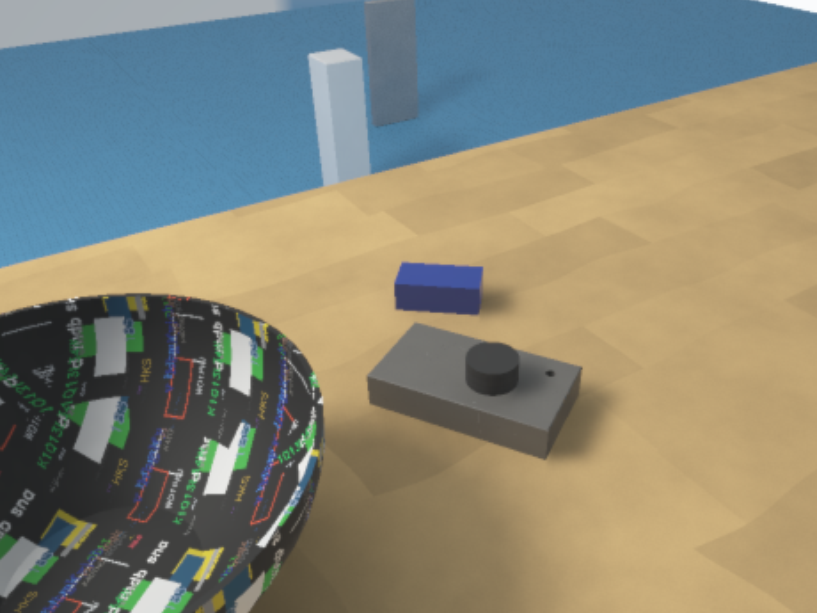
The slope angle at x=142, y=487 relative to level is 35 deg.
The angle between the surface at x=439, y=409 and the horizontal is 90 deg.
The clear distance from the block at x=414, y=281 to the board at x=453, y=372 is 3.3 cm.
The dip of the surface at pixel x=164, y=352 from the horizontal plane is 64 deg.
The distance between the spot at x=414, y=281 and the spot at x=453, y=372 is 7.8 cm.
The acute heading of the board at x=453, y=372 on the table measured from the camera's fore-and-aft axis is 61 deg.
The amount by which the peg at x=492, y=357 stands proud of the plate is 1.1 cm.
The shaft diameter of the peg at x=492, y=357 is 2.2 cm.
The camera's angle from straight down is 57 deg.
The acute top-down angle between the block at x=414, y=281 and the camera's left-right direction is 10 deg.
